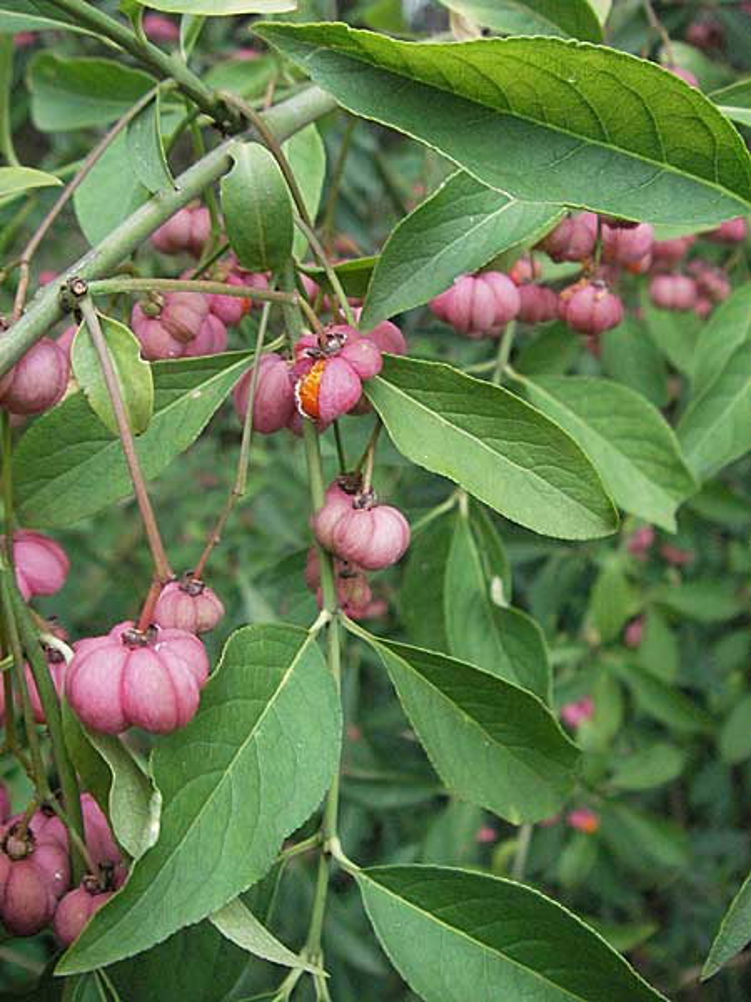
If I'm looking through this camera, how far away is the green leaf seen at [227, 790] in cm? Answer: Looks like 23 cm.
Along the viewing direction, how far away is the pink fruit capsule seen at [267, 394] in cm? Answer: That's 25 cm.
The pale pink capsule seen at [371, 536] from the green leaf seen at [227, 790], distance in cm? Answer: Straight line: 4 cm.
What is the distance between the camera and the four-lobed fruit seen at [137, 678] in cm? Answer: 22 cm or so.
